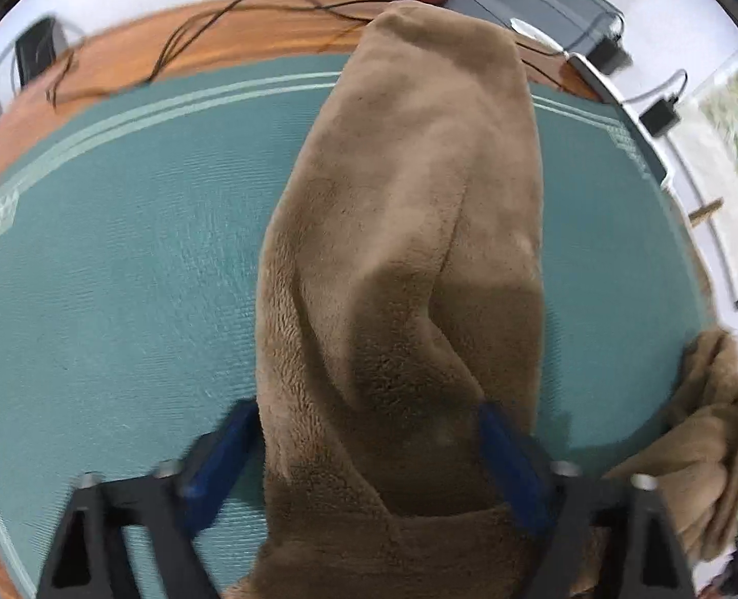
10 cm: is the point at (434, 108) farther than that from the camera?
Yes

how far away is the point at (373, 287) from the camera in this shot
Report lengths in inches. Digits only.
4.5

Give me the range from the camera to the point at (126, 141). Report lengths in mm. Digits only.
141

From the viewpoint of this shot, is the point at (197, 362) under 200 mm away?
Yes

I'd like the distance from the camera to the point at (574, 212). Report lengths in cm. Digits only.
20.0

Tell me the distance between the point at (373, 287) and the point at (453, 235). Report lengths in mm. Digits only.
48

